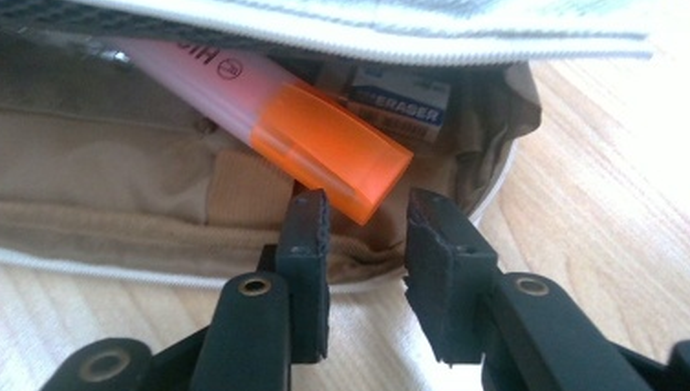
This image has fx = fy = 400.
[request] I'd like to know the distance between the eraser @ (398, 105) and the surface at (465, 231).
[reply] approx. 62 mm
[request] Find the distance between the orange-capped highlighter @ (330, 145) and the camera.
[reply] approx. 93 mm
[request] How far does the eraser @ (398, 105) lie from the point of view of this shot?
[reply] approx. 128 mm
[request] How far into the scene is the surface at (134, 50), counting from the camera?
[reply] approx. 116 mm
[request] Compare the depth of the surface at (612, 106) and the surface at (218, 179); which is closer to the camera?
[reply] the surface at (218, 179)
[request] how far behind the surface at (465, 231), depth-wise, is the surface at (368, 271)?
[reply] approx. 37 mm
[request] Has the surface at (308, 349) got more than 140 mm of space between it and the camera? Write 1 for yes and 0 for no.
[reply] 0
